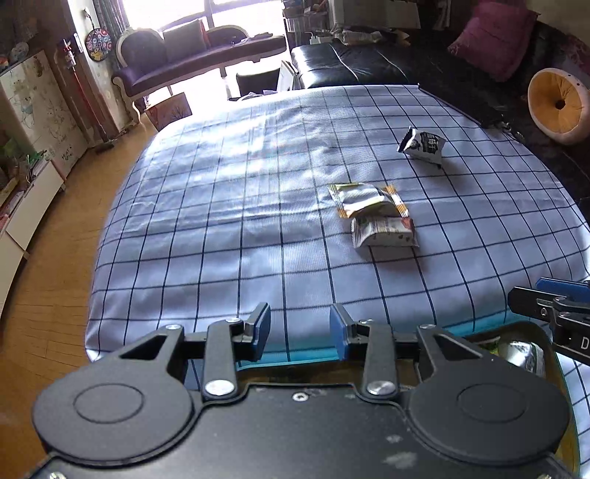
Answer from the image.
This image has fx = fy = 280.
Question: what depth is pixel (322, 266) at
Report lengths in inches. Just the number.
Answer: 9.9

Question: what depth is pixel (249, 77) at
Report lengths in inches. Just the number.
Answer: 61.0

Question: what depth is pixel (270, 223) at
Report lengths in inches. Just the number.
Answer: 11.3

Question: what depth is pixel (104, 126) at
Report lengths in inches. Just the number.
Answer: 74.5

Question: what depth is pixel (424, 363) at
Report lengths in inches. Just the number.
Answer: 2.9

Question: what depth is pixel (258, 44) at
Report lengths in inches. Just the number.
Answer: 77.5

Question: Is pixel (165, 180) less than 10 inches away from where the picture was taken?
Answer: Nope.

Question: Based on this photo, what's the distance between pixel (258, 44) and pixel (104, 126) in inches? Just the number.
Answer: 63.0

